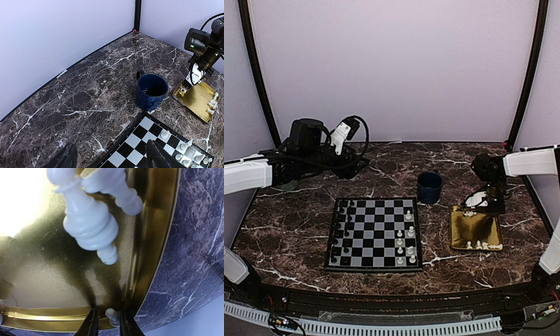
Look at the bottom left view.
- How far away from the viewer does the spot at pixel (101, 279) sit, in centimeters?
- The depth is 7.1 centimeters.
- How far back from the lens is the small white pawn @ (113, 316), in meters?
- About 0.090 meters.
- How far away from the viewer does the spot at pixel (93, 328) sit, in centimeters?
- Somewhere near 6.8 centimeters.
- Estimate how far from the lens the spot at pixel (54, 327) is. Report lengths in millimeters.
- It's roughly 94 millimeters from the lens.
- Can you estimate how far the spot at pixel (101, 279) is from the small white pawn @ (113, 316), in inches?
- Close to 1.7 inches.
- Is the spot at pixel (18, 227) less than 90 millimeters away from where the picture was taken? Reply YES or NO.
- YES
